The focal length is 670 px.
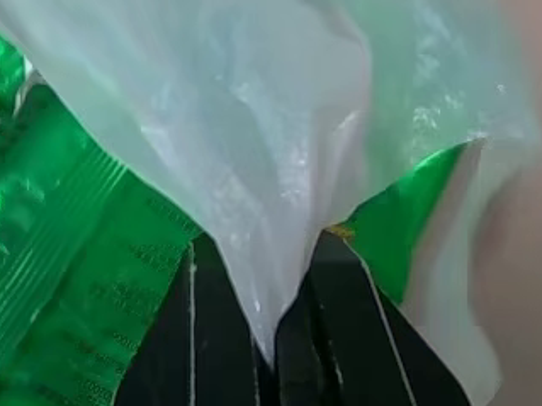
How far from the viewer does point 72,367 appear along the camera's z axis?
0.099 metres

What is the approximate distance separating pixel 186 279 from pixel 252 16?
0.042 meters

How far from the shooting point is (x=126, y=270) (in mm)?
98

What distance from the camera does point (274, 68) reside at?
8.8cm

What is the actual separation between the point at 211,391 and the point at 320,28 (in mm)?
54

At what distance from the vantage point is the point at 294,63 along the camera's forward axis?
0.089 m

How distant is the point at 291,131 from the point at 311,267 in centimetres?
1.8

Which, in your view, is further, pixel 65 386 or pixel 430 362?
pixel 65 386

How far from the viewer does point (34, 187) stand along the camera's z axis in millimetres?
97

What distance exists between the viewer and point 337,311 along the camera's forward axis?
68mm

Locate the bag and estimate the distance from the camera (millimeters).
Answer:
[228, 56], 89 millimeters

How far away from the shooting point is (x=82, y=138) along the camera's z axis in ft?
0.326

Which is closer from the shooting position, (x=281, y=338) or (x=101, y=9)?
(x=281, y=338)

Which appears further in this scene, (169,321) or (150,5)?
(150,5)

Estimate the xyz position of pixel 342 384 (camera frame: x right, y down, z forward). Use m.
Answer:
(0.006, 0.017, 0.063)

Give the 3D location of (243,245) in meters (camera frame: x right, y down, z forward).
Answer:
(-0.003, 0.005, 0.072)

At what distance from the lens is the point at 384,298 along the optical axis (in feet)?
0.232
